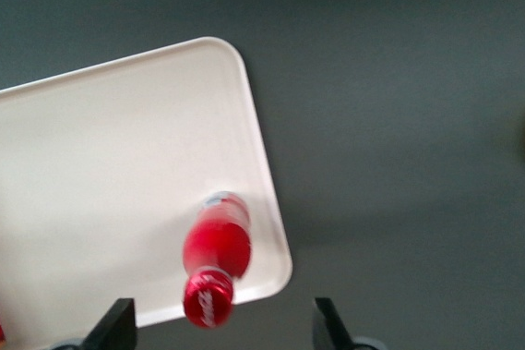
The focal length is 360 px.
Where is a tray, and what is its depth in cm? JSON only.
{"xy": [109, 176], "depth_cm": 35.7}
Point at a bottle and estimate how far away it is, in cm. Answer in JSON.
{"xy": [215, 259], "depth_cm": 22.7}
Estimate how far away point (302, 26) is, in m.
0.342
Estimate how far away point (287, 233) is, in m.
0.373
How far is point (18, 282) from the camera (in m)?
0.369
